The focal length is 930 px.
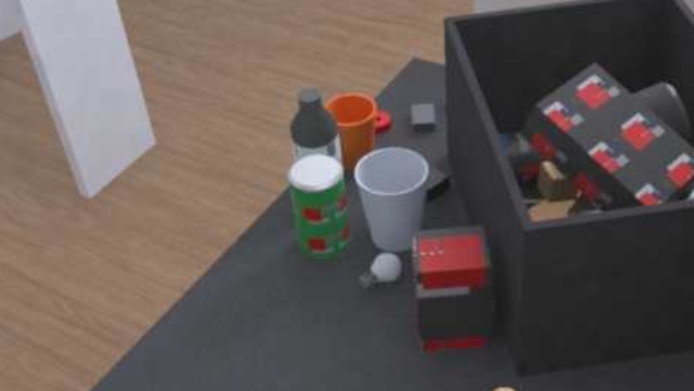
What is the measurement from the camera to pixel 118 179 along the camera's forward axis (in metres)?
2.854

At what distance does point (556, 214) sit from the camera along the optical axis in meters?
1.152

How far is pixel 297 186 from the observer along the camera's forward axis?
1.105 meters

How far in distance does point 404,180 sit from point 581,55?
0.292 metres

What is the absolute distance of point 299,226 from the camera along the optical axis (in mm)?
1156

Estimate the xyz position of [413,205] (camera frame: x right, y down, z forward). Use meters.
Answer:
(0.081, 0.012, 1.123)

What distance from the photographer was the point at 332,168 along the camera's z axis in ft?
3.673

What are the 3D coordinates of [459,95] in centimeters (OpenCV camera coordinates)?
(13.8, -12.2, 113.3)

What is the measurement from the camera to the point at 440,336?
3.399 ft

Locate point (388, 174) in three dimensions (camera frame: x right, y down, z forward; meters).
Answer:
(0.053, -0.027, 1.182)

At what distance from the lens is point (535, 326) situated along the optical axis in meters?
0.962

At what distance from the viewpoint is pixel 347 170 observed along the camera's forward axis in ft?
4.289

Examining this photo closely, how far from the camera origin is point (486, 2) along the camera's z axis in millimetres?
1667

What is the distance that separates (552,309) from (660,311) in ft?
0.397
